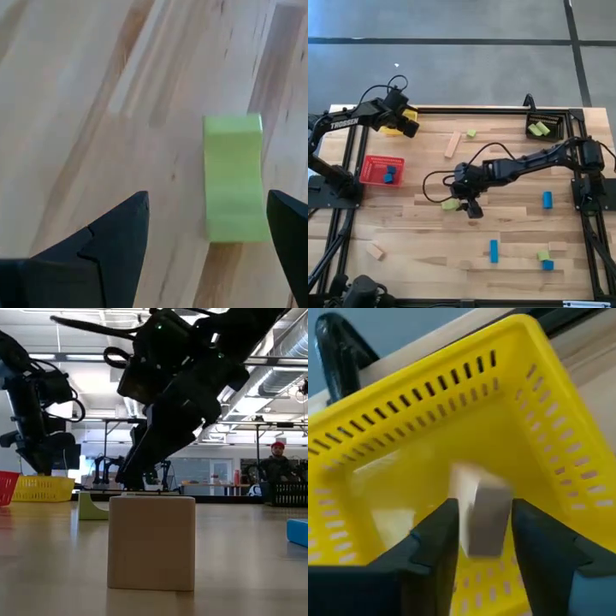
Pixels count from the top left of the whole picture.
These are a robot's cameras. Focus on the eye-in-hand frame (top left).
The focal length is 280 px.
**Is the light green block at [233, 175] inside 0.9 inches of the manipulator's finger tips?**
No.

